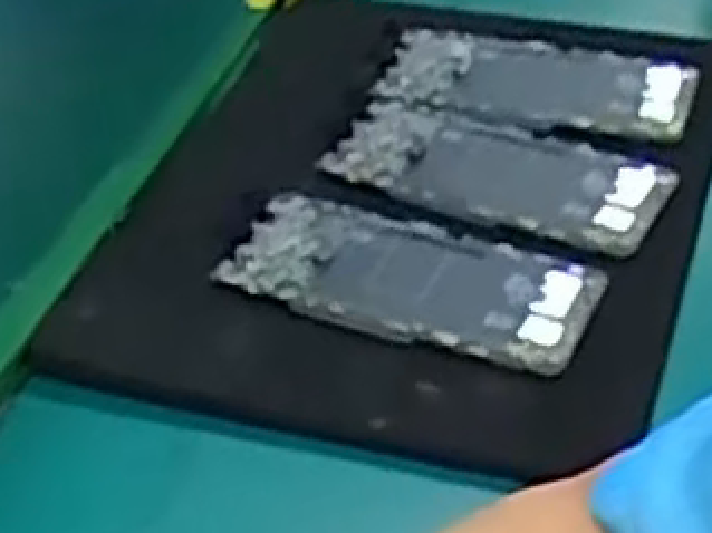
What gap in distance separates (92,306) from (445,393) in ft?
0.501

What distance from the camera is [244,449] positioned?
0.590 metres

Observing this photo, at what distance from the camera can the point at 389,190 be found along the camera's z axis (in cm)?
69.3

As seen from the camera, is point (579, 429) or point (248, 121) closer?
point (579, 429)

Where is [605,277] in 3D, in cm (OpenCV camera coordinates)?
(10.4, 0.5, 63.4)

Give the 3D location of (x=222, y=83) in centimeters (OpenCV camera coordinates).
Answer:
(-6.9, -9.4, 77.6)

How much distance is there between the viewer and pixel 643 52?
77.9 centimetres

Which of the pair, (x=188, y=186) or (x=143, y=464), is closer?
(x=143, y=464)

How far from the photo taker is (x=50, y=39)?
0.836m

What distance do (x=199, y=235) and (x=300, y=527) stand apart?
0.150m

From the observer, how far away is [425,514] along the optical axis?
0.563 m

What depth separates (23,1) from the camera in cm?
87.8

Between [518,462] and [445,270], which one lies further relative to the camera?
[445,270]

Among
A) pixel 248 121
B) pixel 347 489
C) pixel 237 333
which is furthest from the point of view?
pixel 248 121

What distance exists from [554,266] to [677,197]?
2.96 inches

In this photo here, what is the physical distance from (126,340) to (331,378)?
8.8cm

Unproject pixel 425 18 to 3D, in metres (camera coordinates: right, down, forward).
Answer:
(0.037, -0.132, 0.807)

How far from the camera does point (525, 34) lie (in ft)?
2.616

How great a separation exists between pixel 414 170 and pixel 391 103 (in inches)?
2.19

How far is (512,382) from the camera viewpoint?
598 millimetres

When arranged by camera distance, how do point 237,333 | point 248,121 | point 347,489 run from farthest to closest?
point 248,121 → point 237,333 → point 347,489

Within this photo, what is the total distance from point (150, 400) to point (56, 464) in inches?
1.90

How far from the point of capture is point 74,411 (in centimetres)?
60.4
